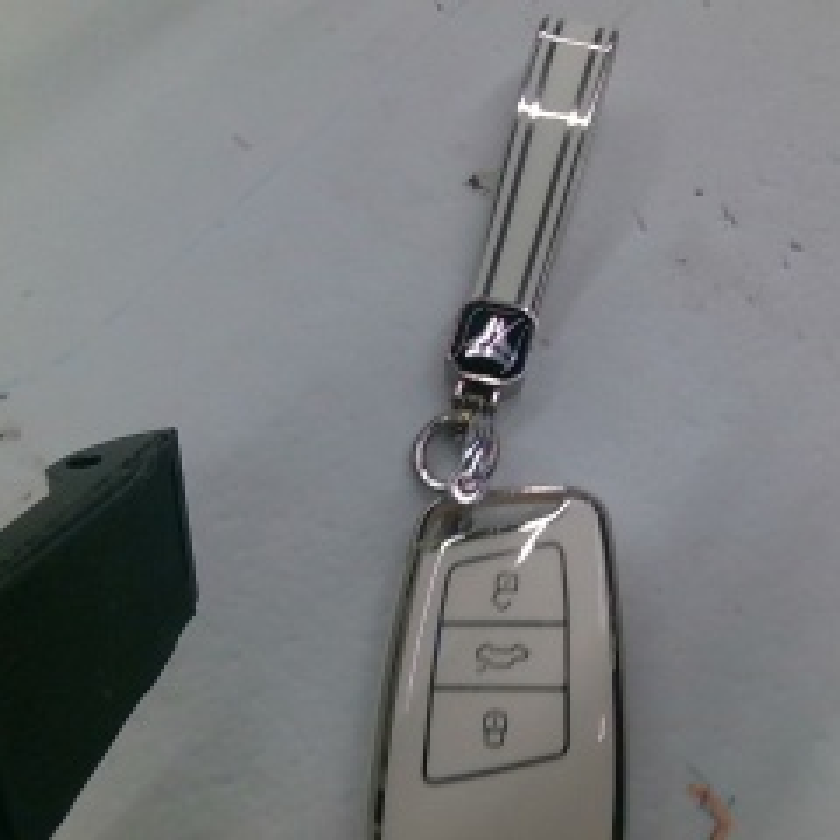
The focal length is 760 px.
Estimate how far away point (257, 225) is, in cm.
17.2
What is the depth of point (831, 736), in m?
0.135
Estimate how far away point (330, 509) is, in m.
0.149
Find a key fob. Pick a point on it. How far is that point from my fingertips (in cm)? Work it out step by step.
Where the fingertips would meet: at (541, 470), depth ≈ 11.4 cm
Key fob: at (498, 733), depth ≈ 12.0 cm
Forward = object depth - fingertip depth = 12.0 - 11.4 = 0.6 cm
Right of the fingertips ≈ -0.6 cm
Down from the fingertips ≈ 4.2 cm
Total distance = √(forward² + right² + down²) = √(0.6² + (-0.6)² + 4.2²) = 4.3 cm
